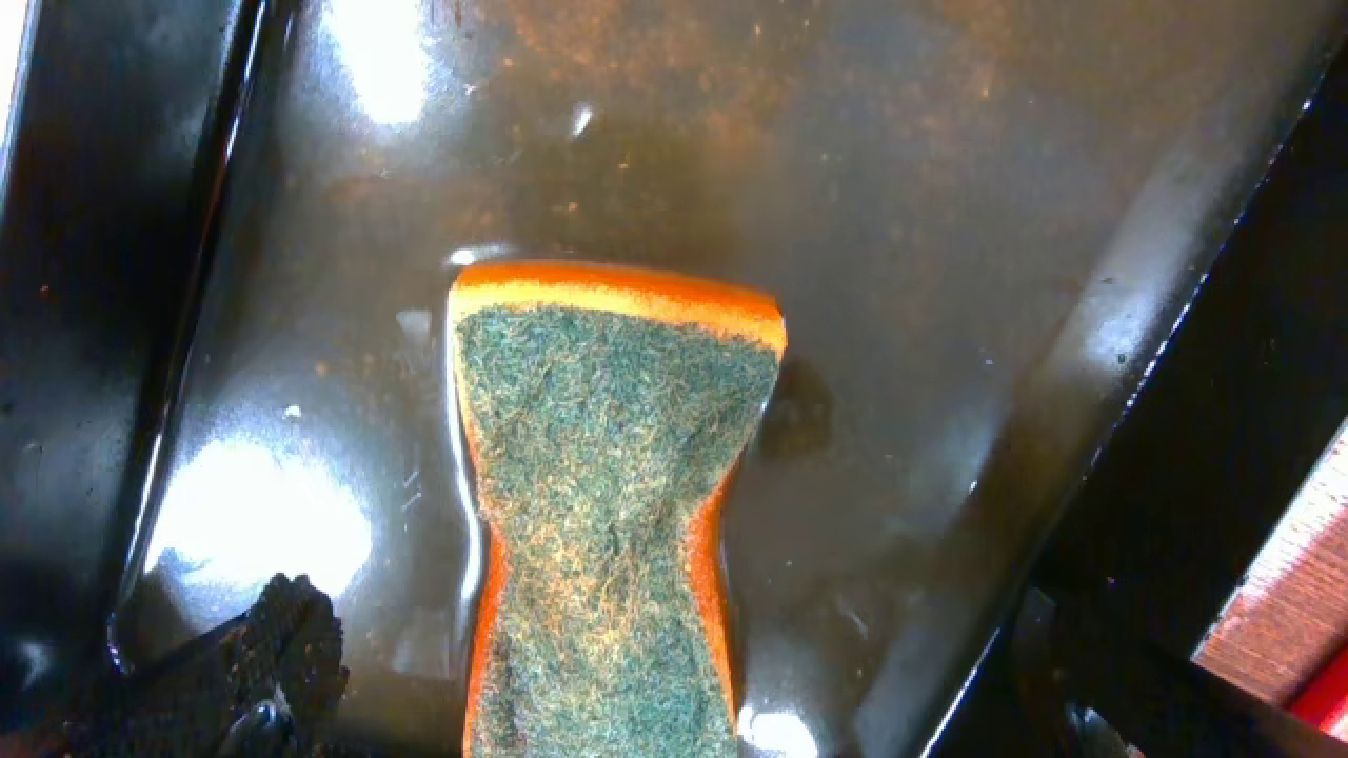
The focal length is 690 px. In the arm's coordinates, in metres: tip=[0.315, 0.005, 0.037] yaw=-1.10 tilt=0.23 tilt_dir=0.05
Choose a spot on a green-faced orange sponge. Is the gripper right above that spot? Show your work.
Green-faced orange sponge: at (601, 506)
Going straight down, the gripper lands at: (659, 527)
Offset right in the picture ~ -0.010 m
Offset up in the picture ~ 0.005 m
Picture right, in the arm's axes = (cos(yaw), sin(yaw)) = (cos(-1.10), sin(-1.10)) = (0.454, -0.891)
Picture up, in the arm's axes = (-sin(yaw), cos(yaw)) = (0.891, 0.454)
Move = offset right * picture right + offset up * picture up = -0.010 * (0.454, -0.891) + 0.005 * (0.891, 0.454) = (0.000, 0.011) m
New position = tip + move = (0.315, 0.005) + (0.000, 0.011) = (0.315, 0.016) m
Length of the move = sqrt(0.000**2 + 0.011**2) = 0.011 m
Lined up (within 0.02 m)? 0.011 < 0.02, so yes
